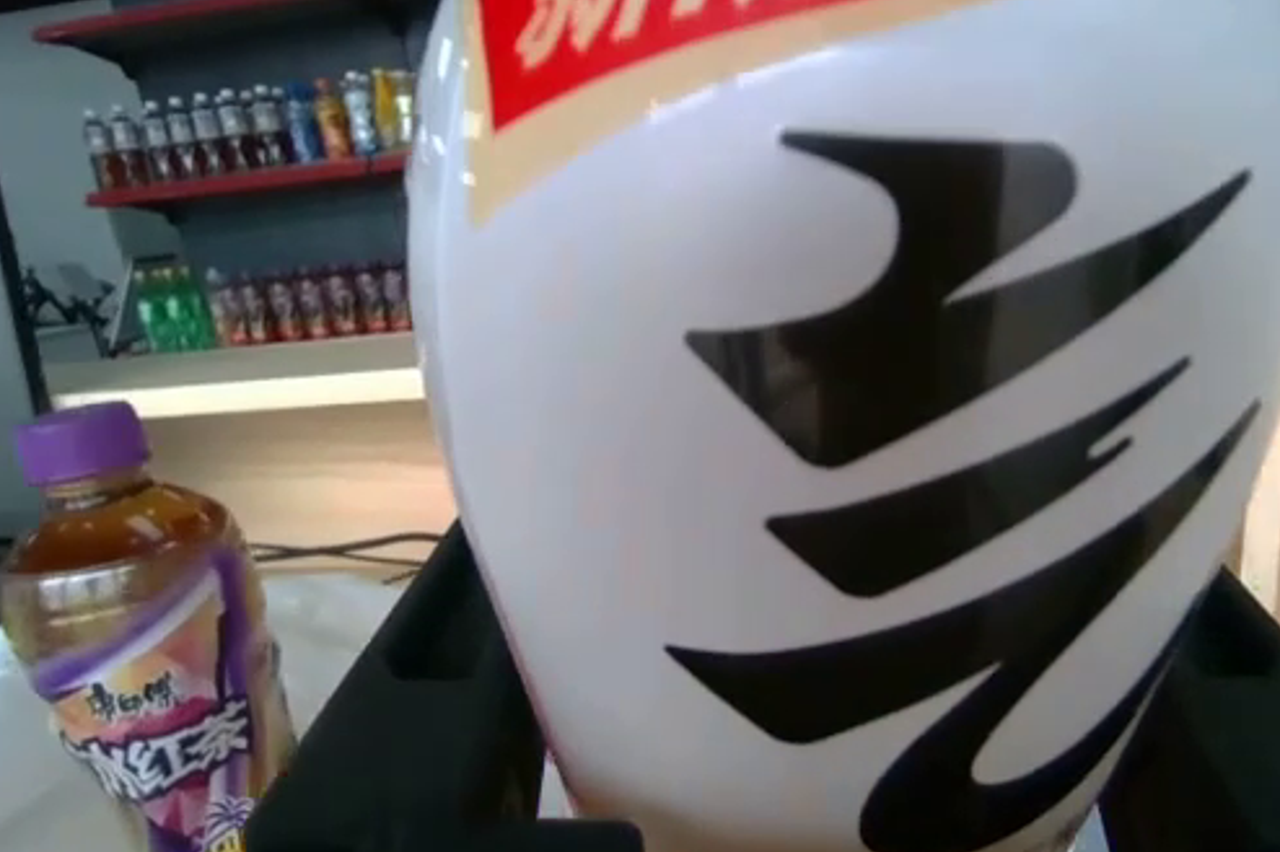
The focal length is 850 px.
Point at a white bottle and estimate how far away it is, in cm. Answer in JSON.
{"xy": [861, 257], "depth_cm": 4.9}
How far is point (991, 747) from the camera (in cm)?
6.8
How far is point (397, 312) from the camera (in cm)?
190.8
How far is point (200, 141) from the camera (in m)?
1.807
